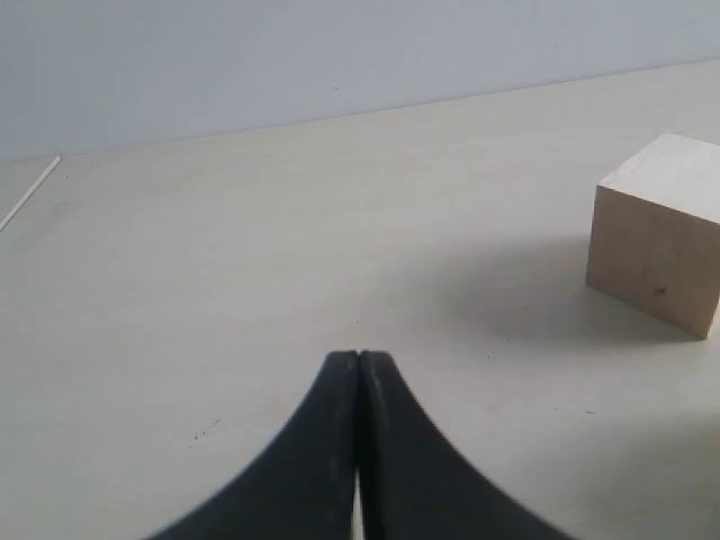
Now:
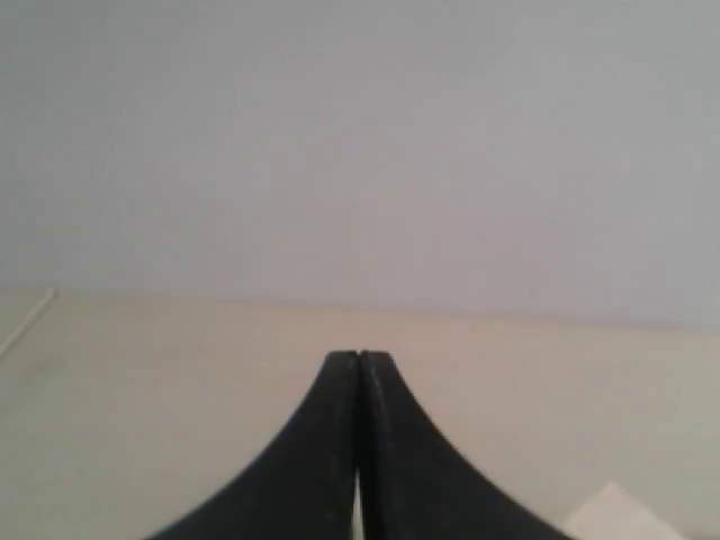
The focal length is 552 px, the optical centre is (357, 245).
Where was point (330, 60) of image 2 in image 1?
out of view
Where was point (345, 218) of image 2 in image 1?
out of view
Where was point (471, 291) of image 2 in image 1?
[488, 50]
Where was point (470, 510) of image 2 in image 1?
on the gripper
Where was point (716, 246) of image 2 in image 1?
out of view
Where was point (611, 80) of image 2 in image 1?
out of view
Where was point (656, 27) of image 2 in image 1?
out of view
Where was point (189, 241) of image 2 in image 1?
[175, 55]
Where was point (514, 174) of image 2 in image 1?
out of view
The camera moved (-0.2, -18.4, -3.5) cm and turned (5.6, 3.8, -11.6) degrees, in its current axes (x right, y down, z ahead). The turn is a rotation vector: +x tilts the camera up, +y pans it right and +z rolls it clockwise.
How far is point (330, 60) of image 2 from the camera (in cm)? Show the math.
Match in image 1: out of view, so can't triangulate
Depth ≈ 53.5 cm
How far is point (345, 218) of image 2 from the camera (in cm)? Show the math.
Match in image 1: out of view, so can't triangulate
Depth ≈ 63.0 cm
